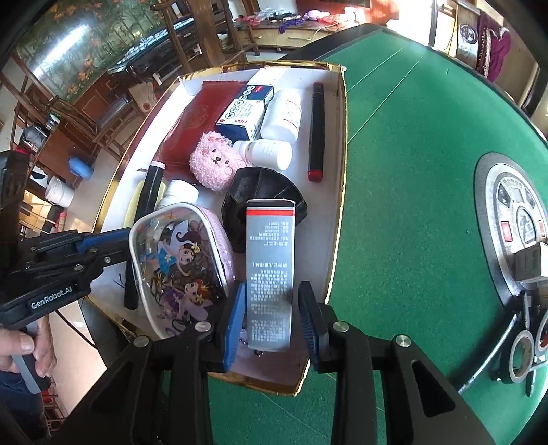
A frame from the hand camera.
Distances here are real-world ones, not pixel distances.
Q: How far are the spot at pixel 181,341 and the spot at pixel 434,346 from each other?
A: Approximately 18.4 cm
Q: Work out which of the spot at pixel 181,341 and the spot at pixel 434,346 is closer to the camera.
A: The spot at pixel 181,341
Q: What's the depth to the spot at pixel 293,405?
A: Approximately 12.6 cm
